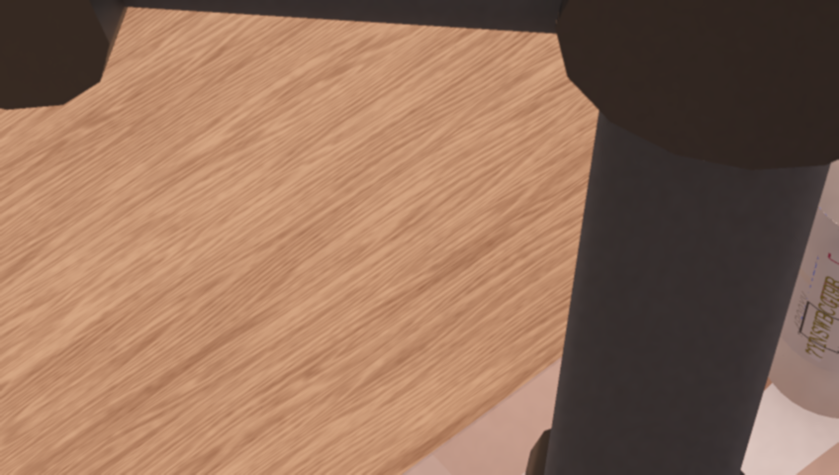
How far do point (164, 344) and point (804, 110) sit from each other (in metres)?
1.32

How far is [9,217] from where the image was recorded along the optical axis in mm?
1988

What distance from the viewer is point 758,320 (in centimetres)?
78.4

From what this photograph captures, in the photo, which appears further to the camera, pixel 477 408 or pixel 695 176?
pixel 477 408

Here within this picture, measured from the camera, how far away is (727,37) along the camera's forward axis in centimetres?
63.1

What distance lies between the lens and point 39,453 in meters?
1.88

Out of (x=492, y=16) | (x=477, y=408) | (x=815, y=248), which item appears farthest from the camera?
(x=477, y=408)

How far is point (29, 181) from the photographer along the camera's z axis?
2006 millimetres

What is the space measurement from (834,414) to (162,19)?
1.05 meters

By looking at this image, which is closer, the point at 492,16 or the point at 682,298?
the point at 492,16

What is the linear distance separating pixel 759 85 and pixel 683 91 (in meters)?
0.02

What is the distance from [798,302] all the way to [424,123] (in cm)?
95.2

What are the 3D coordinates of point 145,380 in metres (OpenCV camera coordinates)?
(-0.206, 0.107, 1.912)

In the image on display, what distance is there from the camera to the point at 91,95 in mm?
2051

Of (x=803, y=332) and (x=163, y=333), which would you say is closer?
(x=803, y=332)

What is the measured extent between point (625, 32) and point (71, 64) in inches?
6.97

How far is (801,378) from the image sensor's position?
114.9 centimetres

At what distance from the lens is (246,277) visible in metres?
1.96

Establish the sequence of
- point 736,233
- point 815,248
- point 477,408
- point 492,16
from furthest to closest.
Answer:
point 477,408 → point 815,248 → point 736,233 → point 492,16

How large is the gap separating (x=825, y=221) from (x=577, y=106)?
100.6cm

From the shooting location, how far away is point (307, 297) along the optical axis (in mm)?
1952

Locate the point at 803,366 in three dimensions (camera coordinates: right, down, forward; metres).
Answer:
(0.172, 0.058, 1.141)

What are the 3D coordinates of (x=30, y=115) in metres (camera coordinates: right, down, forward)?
(-0.312, -0.098, 2.040)
